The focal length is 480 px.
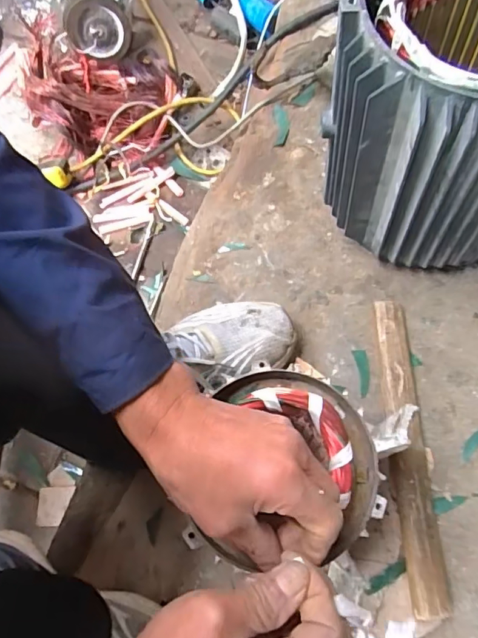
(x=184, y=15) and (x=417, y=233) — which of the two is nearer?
(x=417, y=233)

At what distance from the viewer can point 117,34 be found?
89.7 cm

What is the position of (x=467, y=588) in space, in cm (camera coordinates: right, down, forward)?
(23.0, 26.9, 46.6)

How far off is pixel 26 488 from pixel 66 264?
1.769 feet

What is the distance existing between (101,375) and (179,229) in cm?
56.9

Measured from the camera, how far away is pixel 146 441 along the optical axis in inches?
11.36

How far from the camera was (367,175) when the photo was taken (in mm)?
474

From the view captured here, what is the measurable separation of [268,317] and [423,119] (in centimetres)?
24.4

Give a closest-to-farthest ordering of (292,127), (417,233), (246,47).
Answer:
1. (417,233)
2. (292,127)
3. (246,47)

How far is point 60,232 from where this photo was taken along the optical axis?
11.35 inches

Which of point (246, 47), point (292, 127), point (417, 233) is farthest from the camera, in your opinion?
point (246, 47)

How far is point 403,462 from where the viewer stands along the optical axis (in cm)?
48.8

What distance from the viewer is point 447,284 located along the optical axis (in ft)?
1.885

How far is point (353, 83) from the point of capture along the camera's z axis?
39.5cm

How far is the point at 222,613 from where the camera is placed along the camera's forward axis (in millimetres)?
245

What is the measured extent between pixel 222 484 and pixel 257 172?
49.4 centimetres

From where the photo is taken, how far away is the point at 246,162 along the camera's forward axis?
68.9cm

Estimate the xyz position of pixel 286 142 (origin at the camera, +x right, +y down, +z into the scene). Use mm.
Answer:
(68, -248, 678)

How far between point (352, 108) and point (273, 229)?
223 millimetres

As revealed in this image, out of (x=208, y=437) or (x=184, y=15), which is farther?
(x=184, y=15)

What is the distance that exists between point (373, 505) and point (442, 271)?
339mm

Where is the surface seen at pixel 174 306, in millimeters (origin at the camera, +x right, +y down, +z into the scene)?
(-82, -16, 628)

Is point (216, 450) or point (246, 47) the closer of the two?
point (216, 450)
